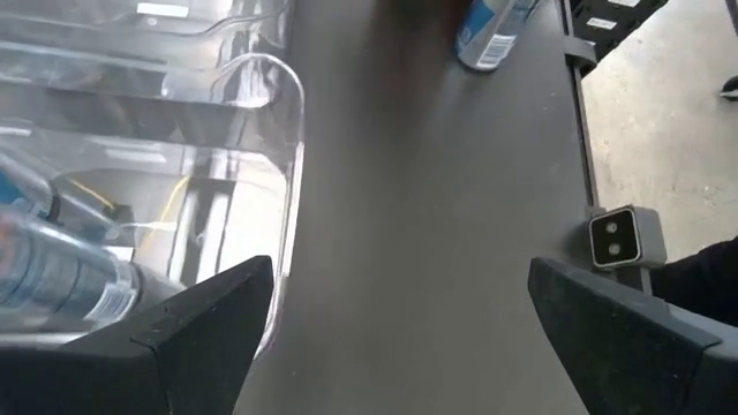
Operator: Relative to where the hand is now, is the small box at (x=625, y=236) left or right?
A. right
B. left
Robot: A
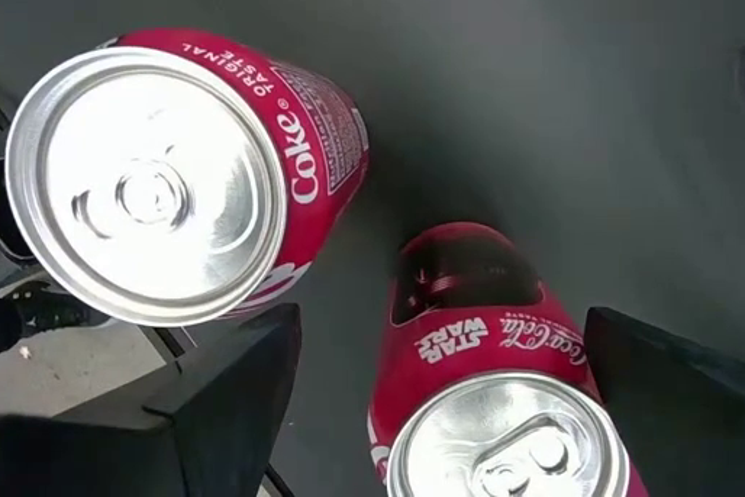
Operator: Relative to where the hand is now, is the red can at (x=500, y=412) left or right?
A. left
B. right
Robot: B
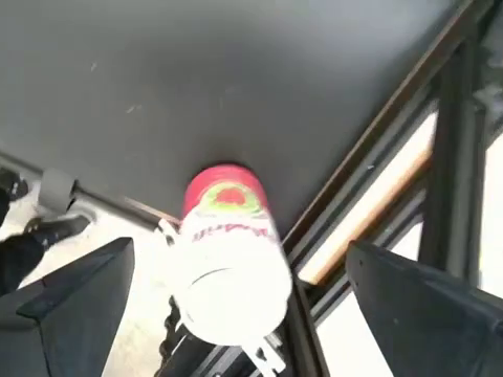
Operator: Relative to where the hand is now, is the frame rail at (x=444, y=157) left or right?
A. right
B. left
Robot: A
